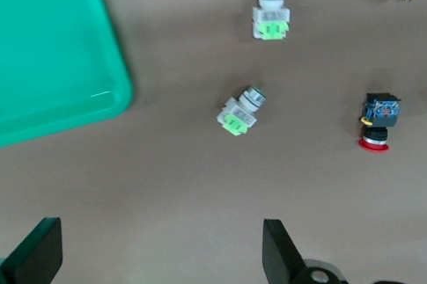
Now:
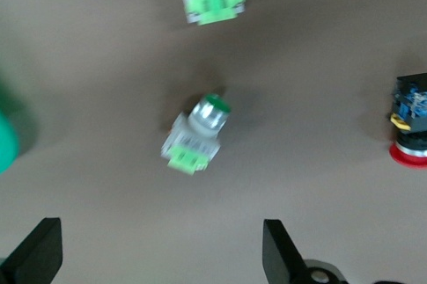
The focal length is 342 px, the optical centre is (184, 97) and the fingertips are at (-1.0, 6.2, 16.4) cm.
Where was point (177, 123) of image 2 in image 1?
[230, 101]
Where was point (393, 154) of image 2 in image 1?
[360, 143]
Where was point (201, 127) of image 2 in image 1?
[249, 103]
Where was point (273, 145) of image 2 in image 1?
[286, 128]
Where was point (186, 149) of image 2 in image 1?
[236, 118]
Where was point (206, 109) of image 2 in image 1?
[253, 93]
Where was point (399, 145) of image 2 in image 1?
[364, 137]
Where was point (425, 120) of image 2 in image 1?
[381, 119]
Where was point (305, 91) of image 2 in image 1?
[311, 94]
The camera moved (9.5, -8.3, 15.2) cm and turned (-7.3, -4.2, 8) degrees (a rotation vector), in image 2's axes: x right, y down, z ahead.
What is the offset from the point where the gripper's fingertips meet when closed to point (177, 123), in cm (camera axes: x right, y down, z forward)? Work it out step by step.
In image 1: (230, 101)
Lens distortion: small
Without the rotation = (230, 101) rotated by (7.3, 4.2, -8) degrees = (253, 49)
Shift in x = 253 - 177 = 76 px
Pixels from centre = 253 - 184 = 69 px
Depth = (focal length * move right - pixels from centre * move ahead) / shift = (342 * 9.5 - 69 * 15.2) / 76 = (3249 - 1048.8) / 76 = 2200.2 / 76 = 28.9 cm
Right of the camera = (x - centre x) * depth / focal length = (177 - 184) * 28.9 / 342 = -0.6 cm
Down from the camera = (y - centre y) * depth / focal length = (123 - 97) * 28.9 / 342 = 2.2 cm
Offset = (right, down, depth) - fingertips = (-0.6, 2.2, 28.9) - (-1.0, 6.2, 16.4) = (0.4, -4.0, 12.5) cm
If I closed now, would that point be between the fingertips? no
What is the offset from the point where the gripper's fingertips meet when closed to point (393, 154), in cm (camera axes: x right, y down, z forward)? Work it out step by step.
In image 1: (360, 143)
Lens distortion: small
Without the rotation = (360, 143) rotated by (7.3, 4.2, -8) degrees = (394, 73)
Shift in y = 73 - 154 = -81 px
Pixels from centre = 73 - 97 = -24 px
Depth = (focal length * move down - pixels from centre * move ahead) / shift = (342 * (-8.3) - (-24) * 15.2) / (-81) = (-2838.6 - (-364.8)) / (-81) = -2473.8 / (-81) = 30.5 cm
Right of the camera = (x - centre x) * depth / focal length = (393 - 184) * 30.5 / 342 = 18.6 cm
Down from the camera = (y - centre y) * depth / focal length = (154 - 97) * 30.5 / 342 = 5.1 cm
Offset = (right, down, depth) - fingertips = (18.6, 5.1, 30.5) - (-1.0, 6.2, 16.4) = (19.6, -1.1, 14.1) cm
If I closed now, would that point be between the fingertips? no
